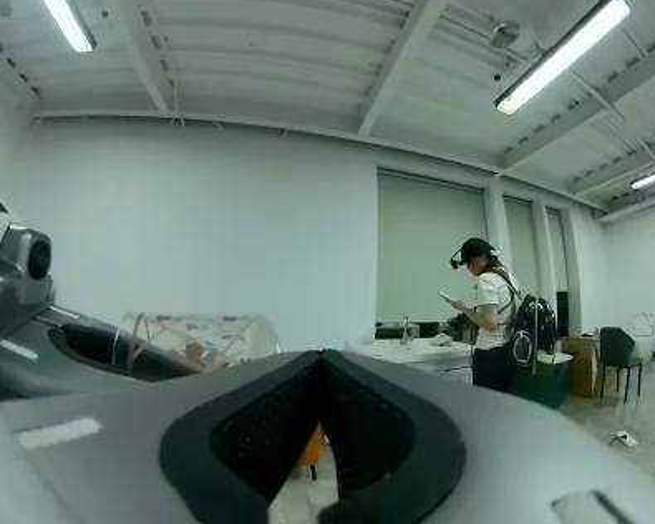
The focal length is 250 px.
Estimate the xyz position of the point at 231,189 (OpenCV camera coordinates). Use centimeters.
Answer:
(-87.2, -64.0, 211.3)

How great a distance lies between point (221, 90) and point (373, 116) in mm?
1439

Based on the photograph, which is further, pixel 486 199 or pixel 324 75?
pixel 486 199

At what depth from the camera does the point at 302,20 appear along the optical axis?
4.025 ft

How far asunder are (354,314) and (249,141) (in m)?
1.905

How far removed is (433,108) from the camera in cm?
198.2

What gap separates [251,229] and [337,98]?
1.427 metres

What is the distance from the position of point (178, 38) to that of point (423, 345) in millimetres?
3192

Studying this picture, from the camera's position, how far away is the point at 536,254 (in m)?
2.999

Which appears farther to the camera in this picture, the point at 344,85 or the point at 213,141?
the point at 213,141

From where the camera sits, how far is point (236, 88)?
6.170ft

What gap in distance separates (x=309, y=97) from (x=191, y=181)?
1.338 meters

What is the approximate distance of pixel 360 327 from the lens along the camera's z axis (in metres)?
2.177

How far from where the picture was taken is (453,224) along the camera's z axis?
2.733 metres

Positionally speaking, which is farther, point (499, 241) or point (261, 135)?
point (499, 241)

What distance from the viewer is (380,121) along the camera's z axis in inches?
89.38

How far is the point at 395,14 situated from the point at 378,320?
2468 millimetres

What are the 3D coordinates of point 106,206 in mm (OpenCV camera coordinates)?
(-2048, -459, 1836)

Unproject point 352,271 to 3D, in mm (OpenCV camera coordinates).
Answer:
(221, 83, 2233)

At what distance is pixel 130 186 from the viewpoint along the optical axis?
1.908 metres

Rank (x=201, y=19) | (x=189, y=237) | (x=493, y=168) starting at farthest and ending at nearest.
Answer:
(x=493, y=168) → (x=189, y=237) → (x=201, y=19)

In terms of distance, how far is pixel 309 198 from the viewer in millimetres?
2250

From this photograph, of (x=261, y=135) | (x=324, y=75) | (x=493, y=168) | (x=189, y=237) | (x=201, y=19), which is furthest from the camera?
(x=493, y=168)
